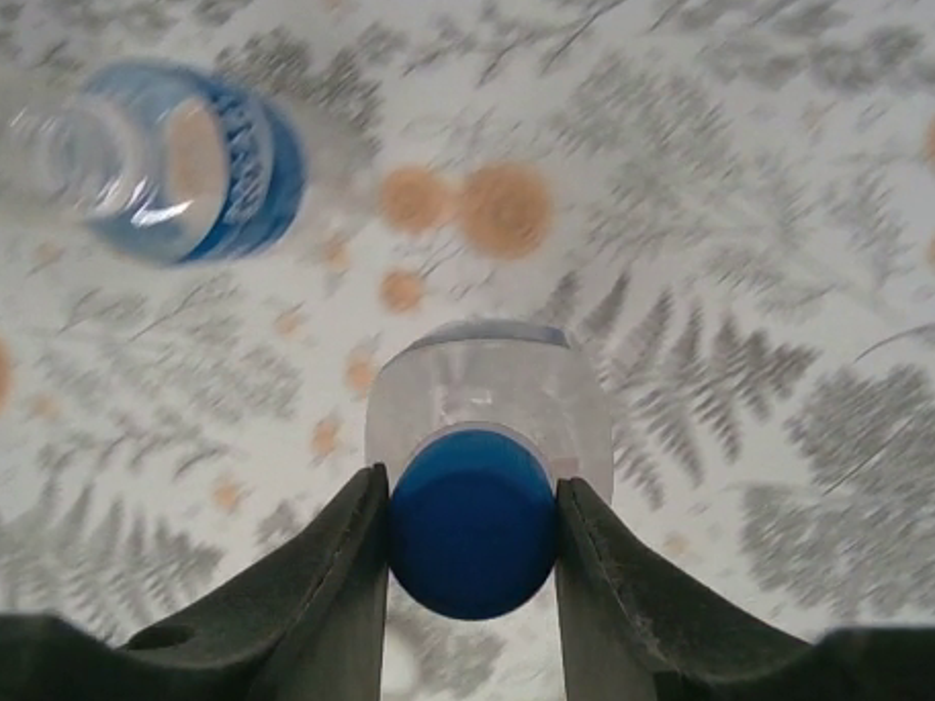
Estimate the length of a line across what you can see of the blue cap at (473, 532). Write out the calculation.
Physical size ≈ 3.1 cm
Opposite edges: (473, 430), (473, 618)
Size in the image = 618 − 430 = 188 px
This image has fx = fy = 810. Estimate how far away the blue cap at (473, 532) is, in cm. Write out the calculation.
Depth = focal length × physical size / size in the image = 810 × 3.1 / 188 = 13.4 cm
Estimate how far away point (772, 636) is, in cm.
7.6
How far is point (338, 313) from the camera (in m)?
0.361
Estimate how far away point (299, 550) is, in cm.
10.2
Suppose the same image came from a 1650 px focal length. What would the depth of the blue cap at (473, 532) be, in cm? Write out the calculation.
Depth = focal length × physical size / size in the image = 1650 × 3.1 / 188 = 27.2 cm
